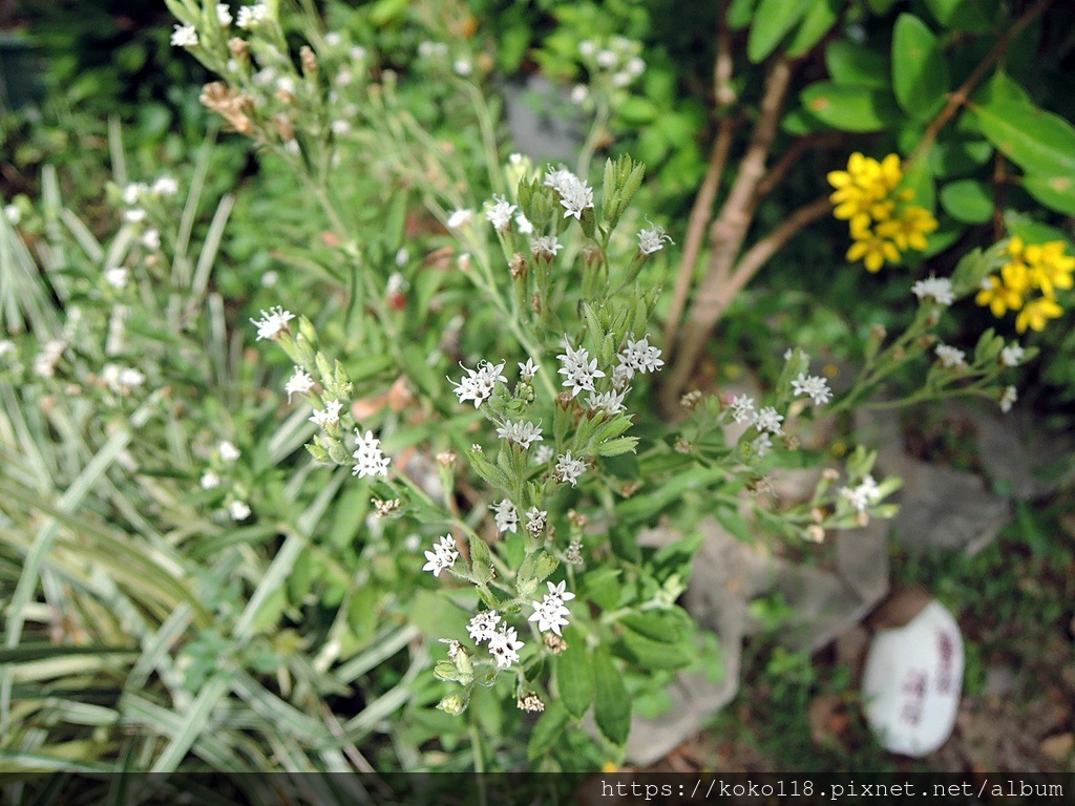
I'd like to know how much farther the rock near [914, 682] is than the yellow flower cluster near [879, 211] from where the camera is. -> That's about 3.7 in.
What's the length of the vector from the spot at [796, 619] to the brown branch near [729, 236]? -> Best guess: 11.5 in.
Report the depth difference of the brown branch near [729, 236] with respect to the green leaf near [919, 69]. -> It's 5.3 in farther away.
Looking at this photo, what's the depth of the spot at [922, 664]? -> The spot at [922, 664] sits about 27.2 in away.
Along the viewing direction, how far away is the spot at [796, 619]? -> Roughly 28.0 in.
